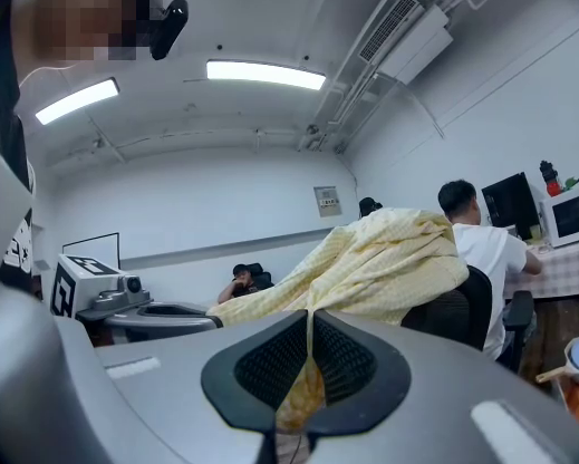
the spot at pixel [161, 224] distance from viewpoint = 7 ft
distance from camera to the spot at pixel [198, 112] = 7 ft
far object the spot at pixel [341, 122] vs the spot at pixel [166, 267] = the spot at pixel [341, 122]
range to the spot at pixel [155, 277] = 7 ft
